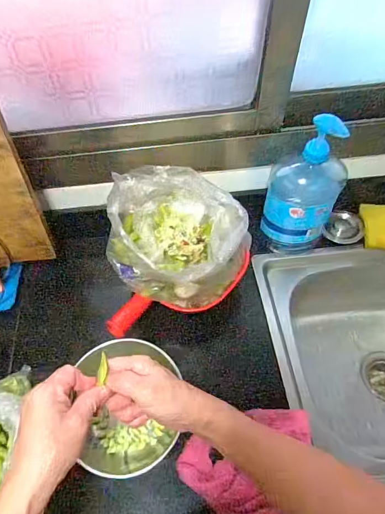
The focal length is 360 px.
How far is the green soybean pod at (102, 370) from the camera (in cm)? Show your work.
Edges: (105, 353), (98, 385)
True size ≈ 3.7 cm
Size in pixels = √((105 - 98)² + (385 - 353)²) = 33 px
Depth = focal length · true size / size in pixels = 360 · 3.7 / 33 = 40.4 cm
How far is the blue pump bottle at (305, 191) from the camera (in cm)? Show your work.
Edges: (337, 116), (274, 250)
True size ≈ 25.4 cm
Size in pixels = √((337 - 274)² + (250 - 116)²) = 148 px
Depth = focal length · true size / size in pixels = 360 · 25.4 / 148 = 61.8 cm
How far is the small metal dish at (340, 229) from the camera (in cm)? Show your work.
Edges: (323, 230), (363, 230)
True size ≈ 8.2 cm
Size in pixels = 363 - 323 = 40 px
Depth = focal length · true size / size in pixels = 360 · 8.2 / 40 = 73.8 cm
